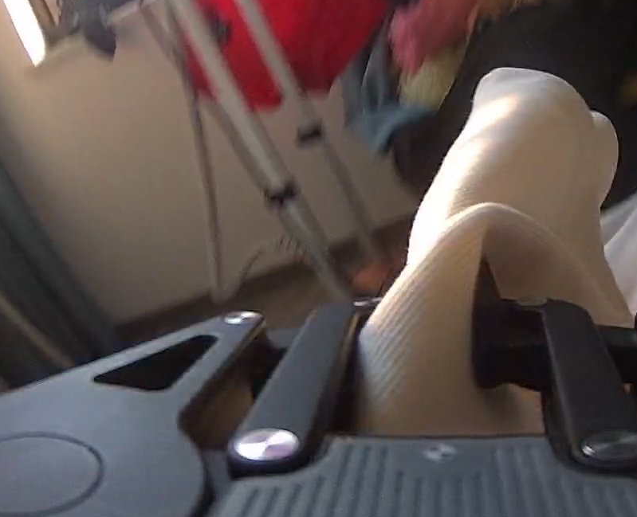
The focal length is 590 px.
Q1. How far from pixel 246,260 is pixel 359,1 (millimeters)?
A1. About 908 mm apart.

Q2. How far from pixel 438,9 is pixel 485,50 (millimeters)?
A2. About 192 mm apart.

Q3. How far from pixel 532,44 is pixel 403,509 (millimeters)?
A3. About 852 mm apart.

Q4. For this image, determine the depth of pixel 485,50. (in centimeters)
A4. Depth: 82.5 cm.

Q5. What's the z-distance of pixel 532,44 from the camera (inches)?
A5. Somewhere near 30.7 in.

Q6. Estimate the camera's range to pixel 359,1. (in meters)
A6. Around 1.005 m.

